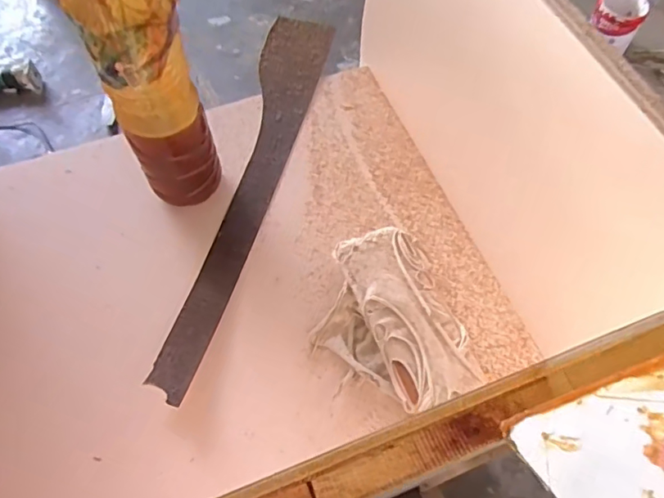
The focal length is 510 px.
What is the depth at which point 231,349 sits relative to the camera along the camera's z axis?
51.3 centimetres

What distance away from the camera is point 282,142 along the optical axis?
66.2cm

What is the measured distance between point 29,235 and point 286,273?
284 mm

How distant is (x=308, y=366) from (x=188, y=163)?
0.248m

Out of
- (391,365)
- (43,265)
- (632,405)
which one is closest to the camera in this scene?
(632,405)

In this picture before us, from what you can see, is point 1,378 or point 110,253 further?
point 110,253

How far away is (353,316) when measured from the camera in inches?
20.82

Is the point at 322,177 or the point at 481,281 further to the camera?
the point at 322,177

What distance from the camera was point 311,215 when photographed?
0.602m

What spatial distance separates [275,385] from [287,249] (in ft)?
0.506

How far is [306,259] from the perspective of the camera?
0.572 metres

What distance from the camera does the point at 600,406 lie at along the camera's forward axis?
21.9cm

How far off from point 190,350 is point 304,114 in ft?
1.134

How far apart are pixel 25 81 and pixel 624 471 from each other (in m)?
2.418

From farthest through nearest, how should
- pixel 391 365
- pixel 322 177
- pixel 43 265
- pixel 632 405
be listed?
pixel 322 177 > pixel 43 265 > pixel 391 365 > pixel 632 405

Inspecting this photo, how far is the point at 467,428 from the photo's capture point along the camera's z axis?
22.2 cm

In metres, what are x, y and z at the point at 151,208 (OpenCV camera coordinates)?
(-0.215, -0.048, 0.612)

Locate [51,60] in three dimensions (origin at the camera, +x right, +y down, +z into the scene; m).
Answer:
(-1.174, -0.789, 2.179)

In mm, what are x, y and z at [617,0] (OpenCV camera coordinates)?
(1092, -950, 1981)

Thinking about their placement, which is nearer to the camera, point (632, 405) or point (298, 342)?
point (632, 405)

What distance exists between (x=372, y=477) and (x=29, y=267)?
0.487 metres

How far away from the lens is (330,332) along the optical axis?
0.521m

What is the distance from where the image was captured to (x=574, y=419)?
0.708 ft
